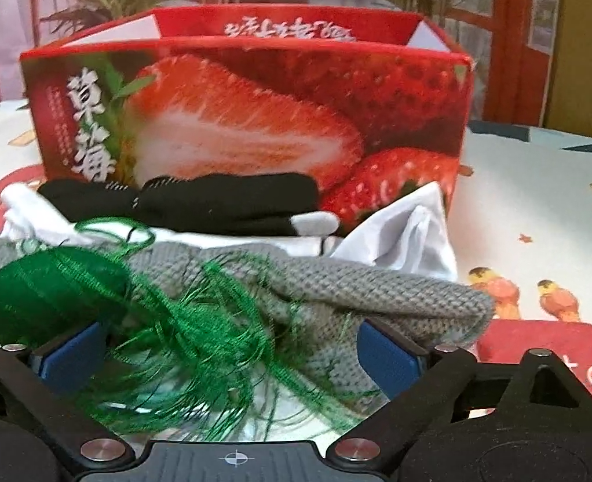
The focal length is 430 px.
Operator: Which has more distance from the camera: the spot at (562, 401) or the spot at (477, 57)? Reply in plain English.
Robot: The spot at (477, 57) is more distant.
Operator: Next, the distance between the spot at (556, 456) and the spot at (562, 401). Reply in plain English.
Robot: About 2.5cm.
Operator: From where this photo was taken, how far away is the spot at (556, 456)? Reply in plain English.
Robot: The spot at (556, 456) sits about 5.4cm away.
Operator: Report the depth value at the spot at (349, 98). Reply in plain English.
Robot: 23.7cm from the camera.
